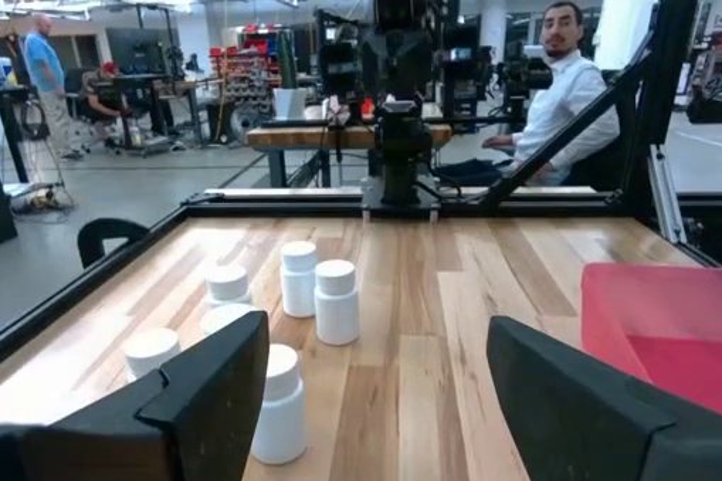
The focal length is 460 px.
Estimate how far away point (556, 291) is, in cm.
50.4
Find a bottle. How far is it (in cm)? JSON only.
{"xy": [335, 271], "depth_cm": 41.0}
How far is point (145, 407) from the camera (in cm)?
6.2
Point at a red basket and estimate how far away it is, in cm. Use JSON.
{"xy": [685, 325], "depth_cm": 40.3}
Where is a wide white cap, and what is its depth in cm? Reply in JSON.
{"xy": [298, 253], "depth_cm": 45.6}
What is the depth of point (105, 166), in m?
4.652
